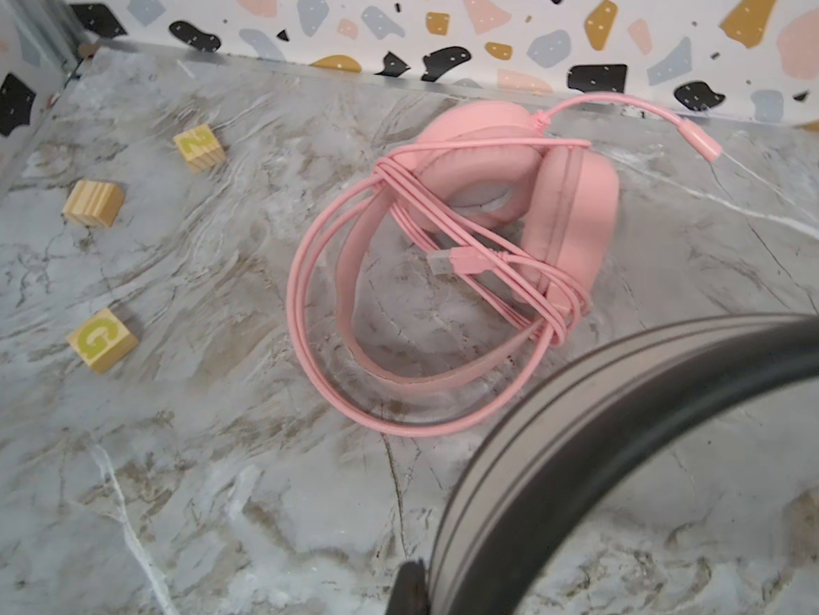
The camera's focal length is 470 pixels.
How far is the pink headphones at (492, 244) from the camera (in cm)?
29.8
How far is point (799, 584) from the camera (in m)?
0.28
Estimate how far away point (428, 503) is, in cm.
28.7
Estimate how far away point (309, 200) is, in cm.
38.1
